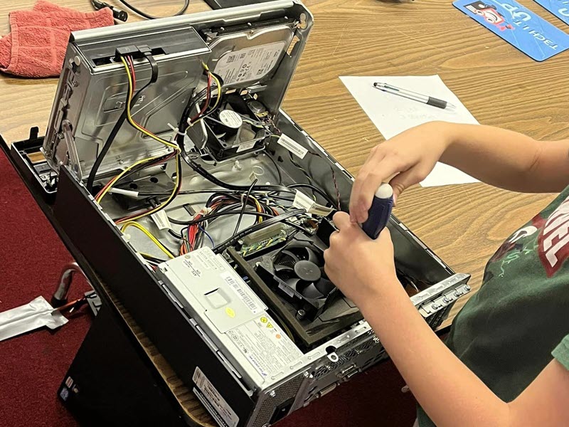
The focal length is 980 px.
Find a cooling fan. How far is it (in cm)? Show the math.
Position in the image: (303, 277)
Edge pixels: (289, 243), (318, 315)
Span in pixels = √((318 − 289)² + (315 − 243)²) = 78 px
Physical span ≈ 9.3 cm
Depth = focal length × physical span ÷ span in pixels = 980 × 9.3 ÷ 78 = 116.8 cm
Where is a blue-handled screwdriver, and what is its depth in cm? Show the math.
Position in the image: (379, 211)
Edge pixels: (370, 238), (388, 184)
Span in pixels = √((388 − 370)² + (238 − 184)²) = 57 px
Physical span ≈ 6.0 cm
Depth = focal length × physical span ÷ span in pixels = 980 × 6.0 ÷ 57 = 103.2 cm
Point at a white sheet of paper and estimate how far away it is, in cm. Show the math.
Position in the image: (411, 112)
Edge pixels: (340, 77), (476, 179)
Span in pixels = √((476 − 340)² + (179 − 77)²) = 170 px
Physical span ≈ 28.7 cm
Depth = focal length × physical span ÷ span in pixels = 980 × 28.7 ÷ 170 = 165.4 cm
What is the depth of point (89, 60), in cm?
110.6
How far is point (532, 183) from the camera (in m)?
1.307
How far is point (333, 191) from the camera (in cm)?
135.0
